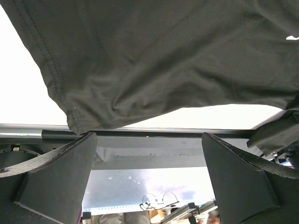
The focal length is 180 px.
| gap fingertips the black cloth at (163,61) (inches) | 3.4 |
